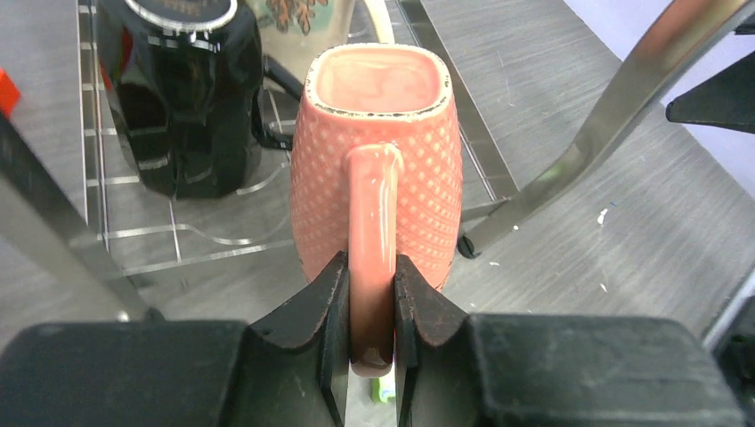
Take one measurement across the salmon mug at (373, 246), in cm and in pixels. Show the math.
Physical span ≈ 10.9 cm
Opposite edges: (369, 375), (381, 44)
Apparent span = √((381 - 369)² + (375 - 44)²) = 331 px
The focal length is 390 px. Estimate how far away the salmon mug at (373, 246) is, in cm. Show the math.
Depth = focal length × physical span / apparent span = 390 × 10.9 / 331 = 12.8 cm
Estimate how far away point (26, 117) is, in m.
0.286
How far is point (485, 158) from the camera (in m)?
0.324
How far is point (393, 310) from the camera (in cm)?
11.7
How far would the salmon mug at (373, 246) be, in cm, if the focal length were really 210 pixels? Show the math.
Depth = focal length × physical span / apparent span = 210 × 10.9 / 331 = 6.9 cm
